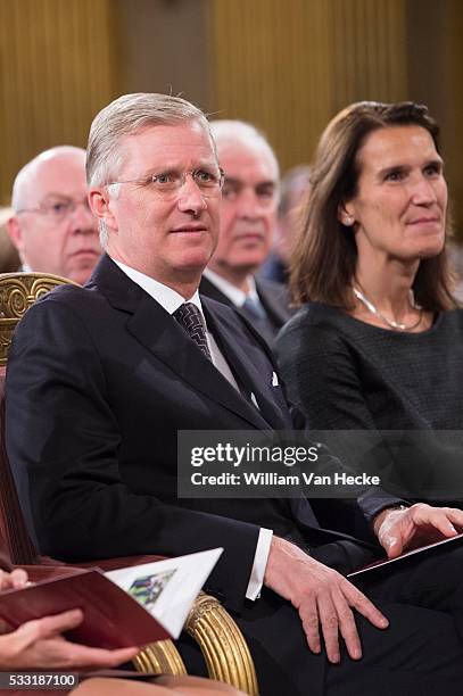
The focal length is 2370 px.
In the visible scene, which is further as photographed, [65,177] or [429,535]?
[65,177]

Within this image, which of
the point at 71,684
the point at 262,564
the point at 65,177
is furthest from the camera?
the point at 65,177

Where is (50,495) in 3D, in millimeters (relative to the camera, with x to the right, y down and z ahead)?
(-325, 265, 4266)

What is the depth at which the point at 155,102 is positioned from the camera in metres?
4.81

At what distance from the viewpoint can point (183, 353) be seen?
4703 mm

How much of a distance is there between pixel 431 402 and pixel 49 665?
2.59 m

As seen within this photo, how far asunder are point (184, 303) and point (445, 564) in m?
0.77

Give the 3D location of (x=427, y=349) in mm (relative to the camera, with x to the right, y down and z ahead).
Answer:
(507, 4, 6145)

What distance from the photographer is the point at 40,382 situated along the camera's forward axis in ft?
14.2

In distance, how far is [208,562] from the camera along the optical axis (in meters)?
3.43

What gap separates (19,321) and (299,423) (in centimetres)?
98

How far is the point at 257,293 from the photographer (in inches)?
332

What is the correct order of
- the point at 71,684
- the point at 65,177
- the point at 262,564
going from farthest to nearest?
the point at 65,177
the point at 262,564
the point at 71,684

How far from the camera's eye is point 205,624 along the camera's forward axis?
4113mm

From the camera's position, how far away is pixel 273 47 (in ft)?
50.2

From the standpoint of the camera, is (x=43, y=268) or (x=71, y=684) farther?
(x=43, y=268)

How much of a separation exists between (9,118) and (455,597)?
914 centimetres

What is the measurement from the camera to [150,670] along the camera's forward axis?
3.94 meters

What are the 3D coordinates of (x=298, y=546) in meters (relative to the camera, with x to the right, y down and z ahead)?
(0.14, 0.40, 4.82)

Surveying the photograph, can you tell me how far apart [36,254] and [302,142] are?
317 inches

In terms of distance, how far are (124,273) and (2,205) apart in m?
8.45

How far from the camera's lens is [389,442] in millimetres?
5699

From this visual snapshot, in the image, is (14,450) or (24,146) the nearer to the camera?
(14,450)
